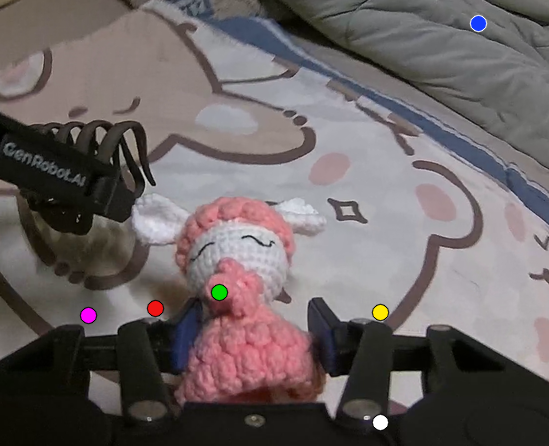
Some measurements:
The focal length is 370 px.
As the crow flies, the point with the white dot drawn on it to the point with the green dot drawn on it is 7.1 centimetres.
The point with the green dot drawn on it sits 11.4 centimetres from the camera.
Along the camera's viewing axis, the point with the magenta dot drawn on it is 20.9 centimetres out.
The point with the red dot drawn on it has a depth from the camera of 22.2 centimetres.
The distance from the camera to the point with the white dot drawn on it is 5.4 centimetres.
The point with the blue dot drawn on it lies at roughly 49.9 centimetres from the camera.
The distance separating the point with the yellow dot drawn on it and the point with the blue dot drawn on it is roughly 56.0 centimetres.
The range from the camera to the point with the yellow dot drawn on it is 24.7 centimetres.
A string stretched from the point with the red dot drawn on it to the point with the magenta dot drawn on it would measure 4.6 centimetres.
